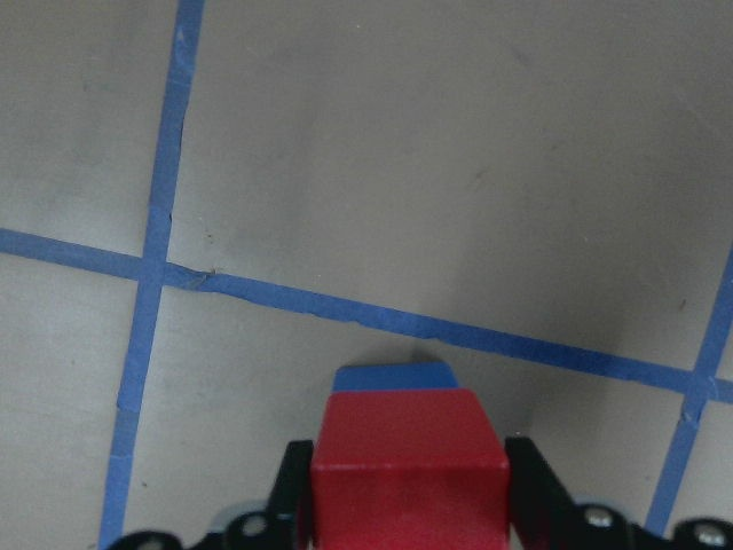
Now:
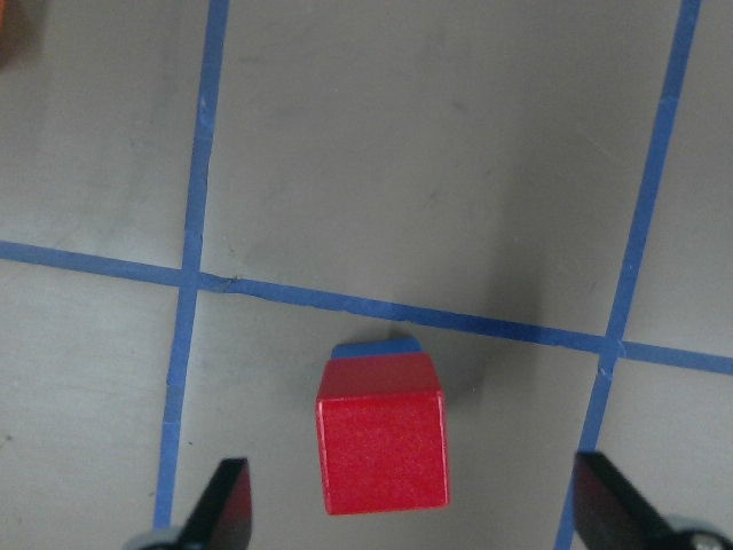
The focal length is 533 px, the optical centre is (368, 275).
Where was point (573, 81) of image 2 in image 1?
[673, 32]
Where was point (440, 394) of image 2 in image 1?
[501, 461]
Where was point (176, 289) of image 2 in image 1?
[135, 283]
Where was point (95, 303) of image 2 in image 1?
[28, 296]
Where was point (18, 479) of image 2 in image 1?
out of view
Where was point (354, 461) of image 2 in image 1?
out of view
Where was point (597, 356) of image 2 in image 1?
[681, 397]
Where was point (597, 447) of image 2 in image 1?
[675, 513]
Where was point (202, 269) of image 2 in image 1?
[169, 259]
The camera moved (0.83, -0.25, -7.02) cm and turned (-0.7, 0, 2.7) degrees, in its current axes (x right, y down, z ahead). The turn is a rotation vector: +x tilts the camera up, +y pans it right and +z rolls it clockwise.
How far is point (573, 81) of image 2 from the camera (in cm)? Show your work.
Match in image 1: (673, 32)
Lens distortion: small
With the camera's turn undone = (673, 32) rotated by (0.7, 0, -2.7) degrees = (663, 10)
Parallax in x = 663 - 573 = 90 px
Pixels from centre = 663 - 368 = 295 px
Depth = (focal length * move right - pixels from centre * move ahead) / parallax = (533 * 0.83 - 295 * (-7.02)) / 90 = (442.39 - (-2070.9)) / 90 = 2513.29 / 90 = 27.9 cm
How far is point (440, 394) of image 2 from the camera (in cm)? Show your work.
Match in image 1: (501, 461)
Lens distortion: small
With the camera's turn undone = (501, 461) rotated by (0.7, 0, -2.7) degrees = (509, 447)
Parallax in x = 509 - 440 = 69 px
Pixels from centre = 509 - 368 = 141 px
Depth = (focal length * move right - pixels from centre * move ahead) / parallax = (533 * 0.83 - 141 * (-7.02)) / 69 = (442.39 - (-989.82)) / 69 = 1432.21 / 69 = 20.8 cm
